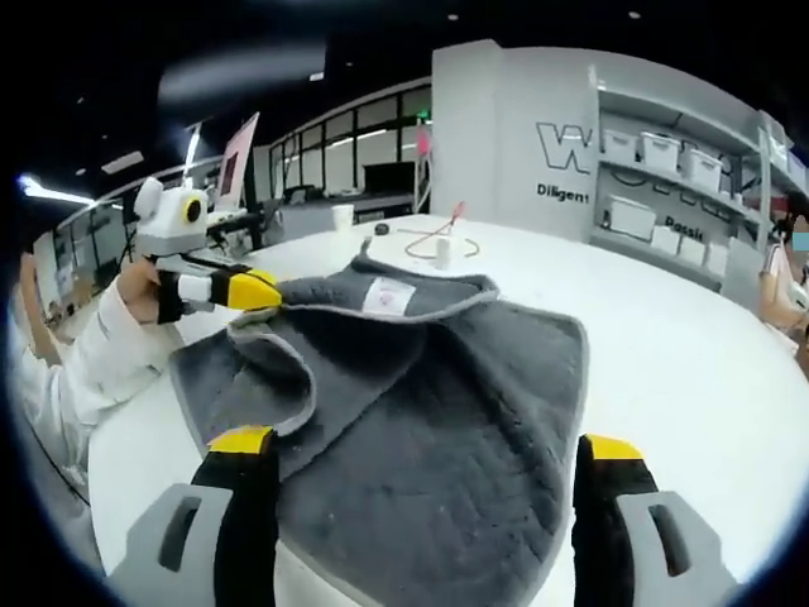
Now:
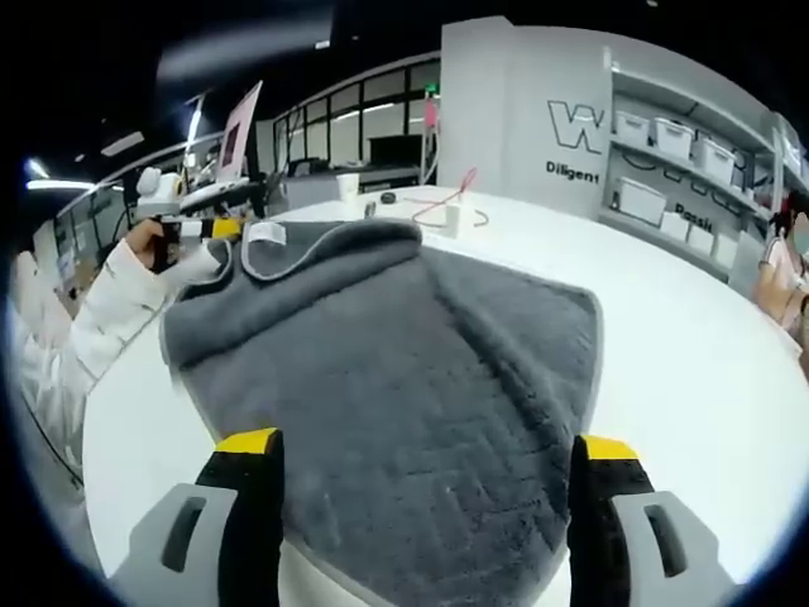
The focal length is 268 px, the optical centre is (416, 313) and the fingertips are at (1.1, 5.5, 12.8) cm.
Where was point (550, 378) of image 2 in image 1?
[535, 405]
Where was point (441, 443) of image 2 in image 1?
[434, 467]
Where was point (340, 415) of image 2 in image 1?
[339, 446]
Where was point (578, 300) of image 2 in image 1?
[564, 327]
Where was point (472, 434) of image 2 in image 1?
[462, 458]
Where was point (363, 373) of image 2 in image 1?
[360, 408]
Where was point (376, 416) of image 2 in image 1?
[373, 445]
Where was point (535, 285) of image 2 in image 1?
[522, 314]
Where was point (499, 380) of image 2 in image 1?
[487, 408]
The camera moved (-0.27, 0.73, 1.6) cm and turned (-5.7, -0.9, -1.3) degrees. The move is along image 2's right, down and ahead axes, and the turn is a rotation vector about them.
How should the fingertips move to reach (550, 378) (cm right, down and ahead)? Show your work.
Same point in image 1: (535, 405)
Lens distortion: too large to triangulate
Depth by eye ≈ 17.2 cm
Right of the camera ≈ 9.6 cm
Down from the camera ≈ 4.7 cm
From the fingertips = (right, down, depth) - fingertips = (9.6, 4.7, 17.2) - (1.1, 5.5, 12.8) = (8.5, -0.8, 4.4) cm
Between the fingers? no
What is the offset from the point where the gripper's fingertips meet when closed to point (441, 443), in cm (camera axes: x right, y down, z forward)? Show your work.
Same point in image 1: (434, 467)
Lens distortion: too large to triangulate
Depth by eye ≈ 13.5 cm
Right of the camera ≈ 1.4 cm
Down from the camera ≈ 7.1 cm
From the fingertips = (right, down, depth) - fingertips = (1.4, 7.1, 13.5) - (1.1, 5.5, 12.8) = (0.3, 1.6, 0.7) cm
Between the fingers? maybe
